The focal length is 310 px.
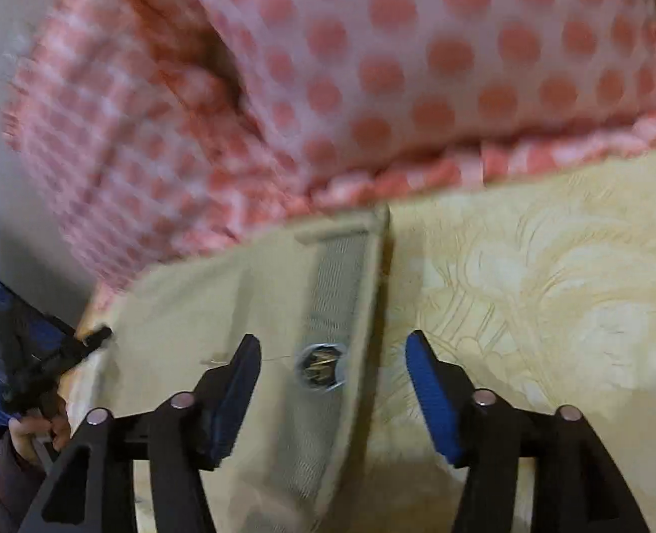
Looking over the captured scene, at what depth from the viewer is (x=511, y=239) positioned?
0.505 ft

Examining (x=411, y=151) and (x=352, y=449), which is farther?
(x=411, y=151)

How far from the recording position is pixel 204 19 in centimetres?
24.1

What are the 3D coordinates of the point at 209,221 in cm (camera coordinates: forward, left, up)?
(32.8, 13.3, 5.0)

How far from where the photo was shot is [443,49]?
0.488 ft

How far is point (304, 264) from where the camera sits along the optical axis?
20.1 centimetres

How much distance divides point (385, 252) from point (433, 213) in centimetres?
4.3

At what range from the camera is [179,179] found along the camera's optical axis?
0.309 m

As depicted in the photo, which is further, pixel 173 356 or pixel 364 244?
pixel 173 356

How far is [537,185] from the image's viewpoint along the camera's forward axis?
161 millimetres

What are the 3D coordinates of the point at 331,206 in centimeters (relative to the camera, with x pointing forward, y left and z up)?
(25.4, -0.3, 5.0)

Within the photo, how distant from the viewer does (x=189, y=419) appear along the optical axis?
69mm

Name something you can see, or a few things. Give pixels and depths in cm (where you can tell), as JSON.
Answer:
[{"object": "bedspread", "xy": [586, 295], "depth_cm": 11.2}, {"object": "round label", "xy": [321, 366], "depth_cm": 15.5}, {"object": "pants", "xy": [214, 305]}]

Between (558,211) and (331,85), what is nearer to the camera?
(558,211)

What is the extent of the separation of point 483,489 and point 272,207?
0.280 metres

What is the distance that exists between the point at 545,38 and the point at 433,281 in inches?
6.97

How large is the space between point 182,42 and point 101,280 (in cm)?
44.8

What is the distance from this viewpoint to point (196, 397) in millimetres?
76
